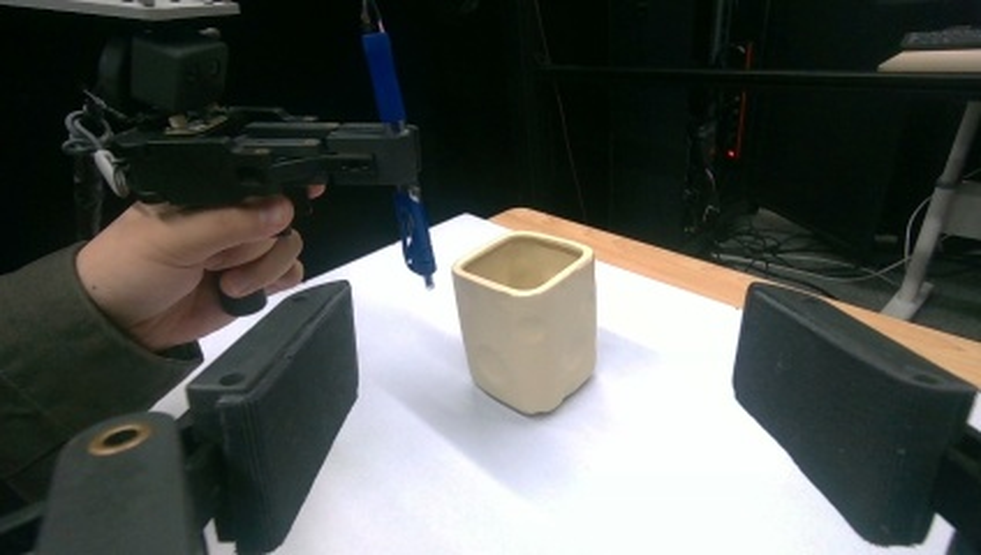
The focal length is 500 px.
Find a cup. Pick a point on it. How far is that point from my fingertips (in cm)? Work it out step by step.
Where the fingertips would meet: at (530, 306), depth ≈ 11.2 cm
Cup: at (530, 324), depth ≈ 32.1 cm
Forward = object depth - fingertip depth = 32.1 - 11.2 = 20.9 cm
Right of the fingertips ≈ 1.7 cm
Down from the fingertips ≈ 2.4 cm
Straight-line distance = sqrt(forward^2 + right^2 + down^2) = sqrt(20.9^2 + 1.7^2 + 2.4^2) = 21.1 cm
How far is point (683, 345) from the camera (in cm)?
41.9
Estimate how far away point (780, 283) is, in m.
1.69
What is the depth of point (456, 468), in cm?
33.5
